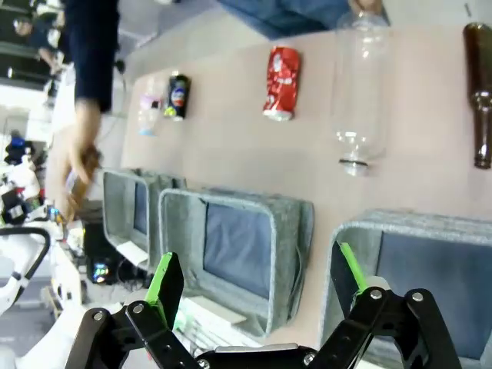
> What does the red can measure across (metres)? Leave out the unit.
0.053
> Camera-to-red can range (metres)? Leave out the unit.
0.444
